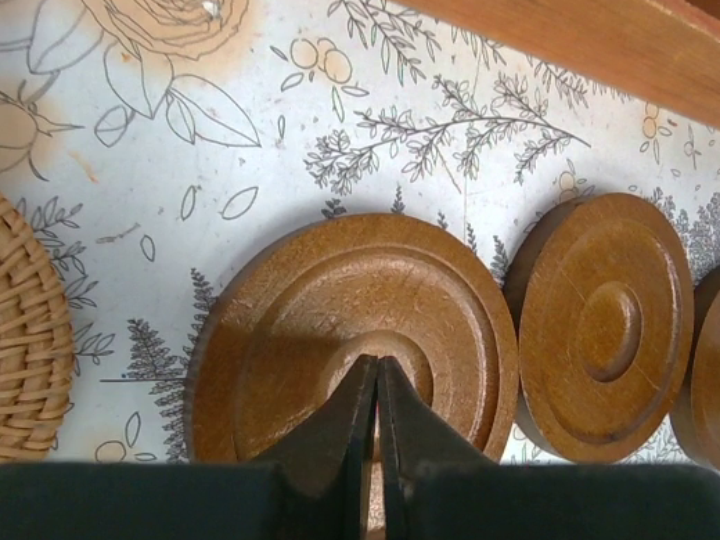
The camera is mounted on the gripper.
(1) How far does the camera sit from the point at column 478, row 189 in centimetres? Return JSON.
Solution: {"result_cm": 18.4}
(2) How far does the camera sit from the point at column 36, row 252 in centimetres? Return JSON.
Solution: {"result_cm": 11.9}
(3) How far does the camera sit from the point at column 175, row 191 in centimetres? Return JSON.
Solution: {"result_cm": 13.8}
(4) How far does the camera sit from the point at column 82, row 107 in centimetres? Return JSON.
Solution: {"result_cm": 12.8}
(5) How far does the camera sit from the point at column 672, row 159 in centimetres? Return JSON.
Solution: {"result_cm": 23.7}
(6) How far does the camera sit from the point at column 605, row 204 in centimetres? Return JSON.
Solution: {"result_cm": 20.0}
(7) Depth to the point at column 205, row 488, please. [centimetres] Return JSON.
Solution: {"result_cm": 3.3}
